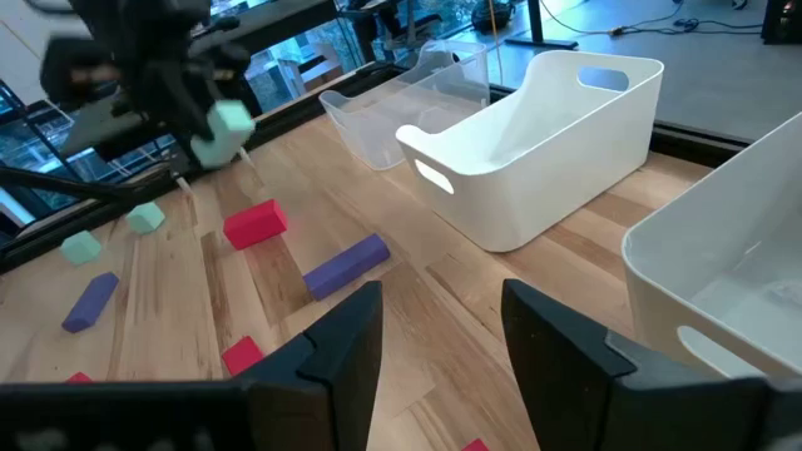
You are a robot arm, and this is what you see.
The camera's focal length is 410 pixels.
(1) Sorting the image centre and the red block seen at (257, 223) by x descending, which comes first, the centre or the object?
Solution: the centre
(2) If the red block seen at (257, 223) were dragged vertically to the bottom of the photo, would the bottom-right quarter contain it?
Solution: no
